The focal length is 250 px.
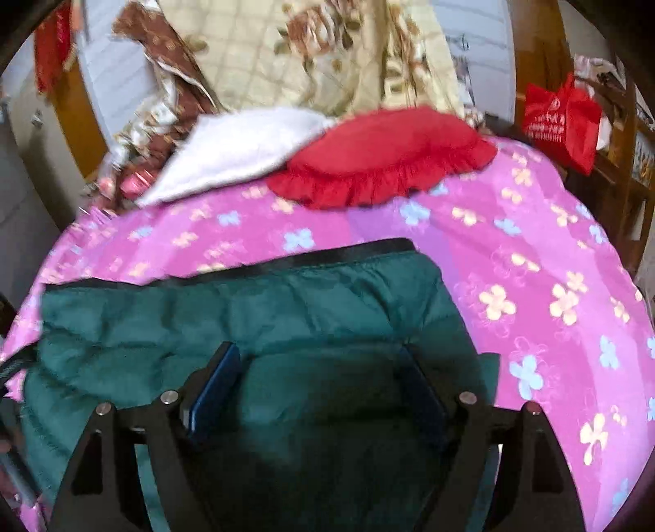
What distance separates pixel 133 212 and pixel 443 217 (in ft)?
2.252

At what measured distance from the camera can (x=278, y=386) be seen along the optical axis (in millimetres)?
101

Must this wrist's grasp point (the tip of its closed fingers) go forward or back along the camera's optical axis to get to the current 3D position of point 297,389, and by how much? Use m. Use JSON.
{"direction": "back", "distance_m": 0.030}

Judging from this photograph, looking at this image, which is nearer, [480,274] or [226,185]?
[480,274]

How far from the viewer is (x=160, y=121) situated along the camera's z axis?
1.901 ft

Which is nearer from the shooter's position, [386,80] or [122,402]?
[122,402]

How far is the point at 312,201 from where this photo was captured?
1.060 ft

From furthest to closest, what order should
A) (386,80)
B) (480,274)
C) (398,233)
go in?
(386,80) > (398,233) > (480,274)

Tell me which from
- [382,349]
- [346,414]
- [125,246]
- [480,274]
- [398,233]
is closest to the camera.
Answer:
[346,414]

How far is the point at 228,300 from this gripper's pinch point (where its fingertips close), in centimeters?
5.7

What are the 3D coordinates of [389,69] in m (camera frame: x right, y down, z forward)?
(0.201, -0.574, 0.483)

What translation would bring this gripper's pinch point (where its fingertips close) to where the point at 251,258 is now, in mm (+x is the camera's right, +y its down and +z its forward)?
(-75, -60, 150)

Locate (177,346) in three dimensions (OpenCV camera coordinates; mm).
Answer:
(-77, 37, 120)

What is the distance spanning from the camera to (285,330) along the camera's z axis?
0.393 feet

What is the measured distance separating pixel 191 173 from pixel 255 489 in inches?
20.46

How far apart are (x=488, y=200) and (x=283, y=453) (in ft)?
1.211

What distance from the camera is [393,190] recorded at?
0.295 metres

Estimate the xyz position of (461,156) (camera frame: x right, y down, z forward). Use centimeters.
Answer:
(24.6, -20.9, 33.4)

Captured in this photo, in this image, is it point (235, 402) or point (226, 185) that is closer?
point (235, 402)

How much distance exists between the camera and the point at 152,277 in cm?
29.7

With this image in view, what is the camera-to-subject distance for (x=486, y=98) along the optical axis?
22.33 inches

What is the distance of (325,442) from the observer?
84 mm

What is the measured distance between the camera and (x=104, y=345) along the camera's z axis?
117mm

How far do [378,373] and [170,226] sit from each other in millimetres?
424

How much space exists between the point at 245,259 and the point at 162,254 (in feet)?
0.531

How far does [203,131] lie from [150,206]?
230mm

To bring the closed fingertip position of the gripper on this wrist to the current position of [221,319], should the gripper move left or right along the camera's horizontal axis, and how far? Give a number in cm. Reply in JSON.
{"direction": "left", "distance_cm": 5.2}
